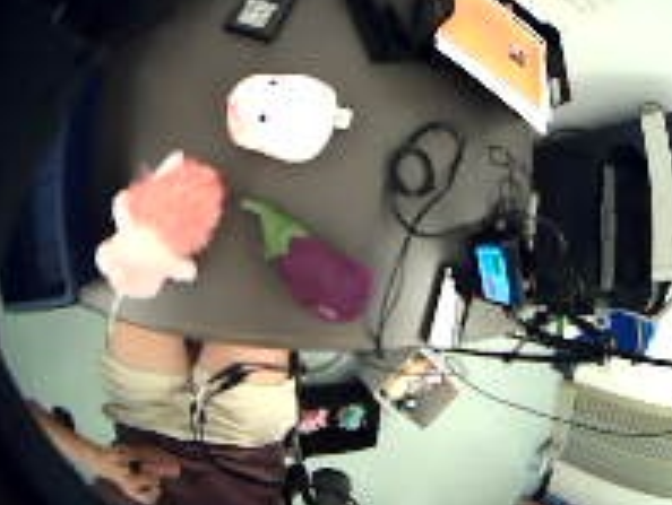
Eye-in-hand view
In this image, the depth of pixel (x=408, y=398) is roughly 1.165 meters.
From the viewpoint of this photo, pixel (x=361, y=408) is 1.134 meters away.
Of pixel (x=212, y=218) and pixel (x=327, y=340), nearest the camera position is pixel (x=212, y=218).
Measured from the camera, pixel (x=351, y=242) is 0.399 meters away.
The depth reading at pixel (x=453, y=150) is 0.425 meters.
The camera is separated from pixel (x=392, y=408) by 1.140 meters.
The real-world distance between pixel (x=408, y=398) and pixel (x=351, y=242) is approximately 1.108 meters.
